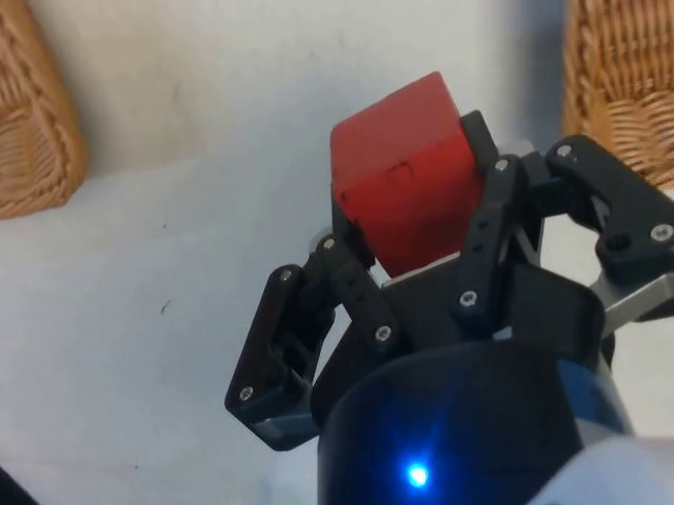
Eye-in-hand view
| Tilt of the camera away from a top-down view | 38° |
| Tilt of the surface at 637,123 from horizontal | 59° |
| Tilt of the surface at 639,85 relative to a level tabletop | 4° |
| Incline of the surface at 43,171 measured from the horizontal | 62° |
